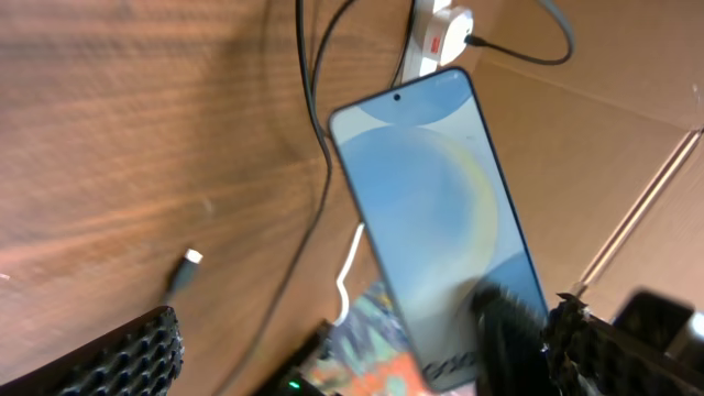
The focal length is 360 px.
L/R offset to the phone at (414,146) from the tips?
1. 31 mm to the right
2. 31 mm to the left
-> 1.
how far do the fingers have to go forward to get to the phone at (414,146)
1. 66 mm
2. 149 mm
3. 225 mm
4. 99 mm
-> 4.
